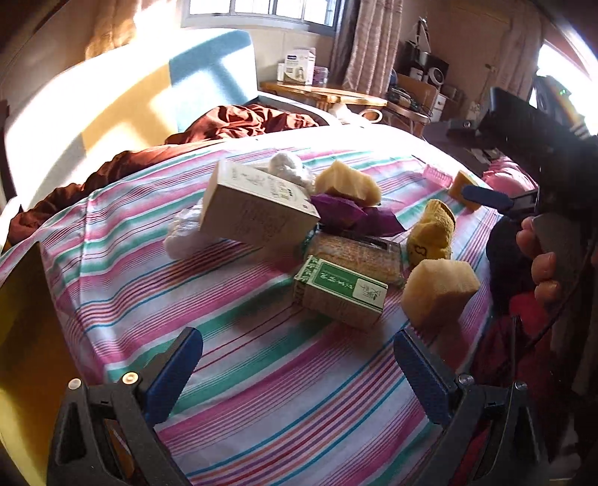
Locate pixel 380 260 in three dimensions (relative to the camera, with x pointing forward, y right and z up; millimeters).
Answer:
(212, 80, 2)

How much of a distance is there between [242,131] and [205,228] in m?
0.499

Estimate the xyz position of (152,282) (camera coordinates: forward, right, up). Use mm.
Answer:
(187, -138, -20)

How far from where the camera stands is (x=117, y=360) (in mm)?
137

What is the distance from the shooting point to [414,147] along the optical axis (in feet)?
1.777

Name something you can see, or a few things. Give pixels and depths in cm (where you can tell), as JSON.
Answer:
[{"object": "purple wrapper", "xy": [351, 215], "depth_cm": 22.2}, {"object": "folded yellow cloth", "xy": [430, 236], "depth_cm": 20.8}, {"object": "green-labelled box", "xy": [340, 292], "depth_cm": 16.8}, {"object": "beige carton", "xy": [258, 209], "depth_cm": 17.8}, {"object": "gold tin", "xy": [19, 318]}]

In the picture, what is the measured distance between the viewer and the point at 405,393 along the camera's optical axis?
143 mm

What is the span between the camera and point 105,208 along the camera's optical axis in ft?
0.838

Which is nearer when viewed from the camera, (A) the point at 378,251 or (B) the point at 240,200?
(B) the point at 240,200

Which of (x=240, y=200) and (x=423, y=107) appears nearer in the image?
(x=240, y=200)

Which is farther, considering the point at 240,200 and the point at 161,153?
the point at 161,153

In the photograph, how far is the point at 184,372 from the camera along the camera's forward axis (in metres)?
0.084

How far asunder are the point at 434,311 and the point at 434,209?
0.393ft

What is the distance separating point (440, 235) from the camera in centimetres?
20.4

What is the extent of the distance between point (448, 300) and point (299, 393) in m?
0.136

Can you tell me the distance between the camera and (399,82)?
1517 millimetres

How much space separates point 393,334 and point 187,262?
0.203 meters

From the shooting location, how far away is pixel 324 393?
0.144 meters
